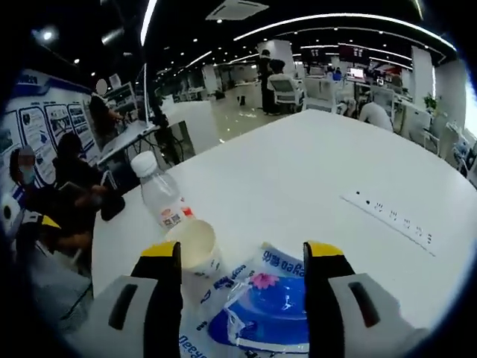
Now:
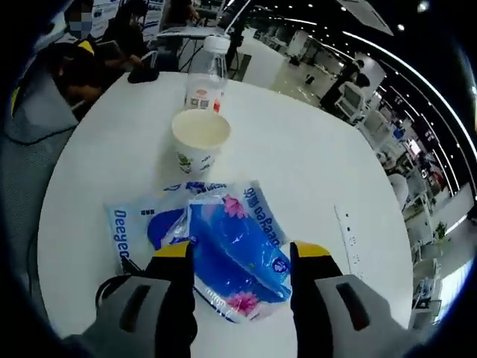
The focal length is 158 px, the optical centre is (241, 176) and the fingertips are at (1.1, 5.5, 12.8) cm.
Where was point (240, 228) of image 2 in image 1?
[281, 292]
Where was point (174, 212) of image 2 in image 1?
[221, 313]
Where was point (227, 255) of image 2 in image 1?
[286, 318]
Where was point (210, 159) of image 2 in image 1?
[216, 260]
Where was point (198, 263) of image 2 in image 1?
[266, 338]
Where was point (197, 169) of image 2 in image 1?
[213, 271]
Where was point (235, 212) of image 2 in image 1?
[267, 283]
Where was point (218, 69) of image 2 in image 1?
[162, 184]
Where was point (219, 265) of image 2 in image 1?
[286, 327]
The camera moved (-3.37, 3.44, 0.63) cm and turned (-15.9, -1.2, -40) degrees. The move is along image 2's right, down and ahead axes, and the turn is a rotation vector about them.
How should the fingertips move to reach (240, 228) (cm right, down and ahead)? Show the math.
In image 1: (281, 292)
Lens distortion: too large to triangulate
Estimated depth ≈ 16.8 cm
Right of the camera ≈ -0.1 cm
Down from the camera ≈ 5.8 cm
Offset = (right, down, depth) - fingertips = (-0.1, 5.8, 16.8) - (1.1, 5.5, 12.8) = (-1.2, 0.3, 4.0) cm
Between the fingers? no
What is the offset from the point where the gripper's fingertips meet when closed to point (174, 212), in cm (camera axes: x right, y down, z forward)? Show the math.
In image 1: (221, 313)
Lens distortion: too large to triangulate
Estimated depth ≈ 17.9 cm
Right of the camera ≈ -8.3 cm
Down from the camera ≈ 4.4 cm
Offset = (right, down, depth) - fingertips = (-8.3, 4.4, 17.9) - (1.1, 5.5, 12.8) = (-9.4, -1.1, 5.1) cm
Between the fingers? no
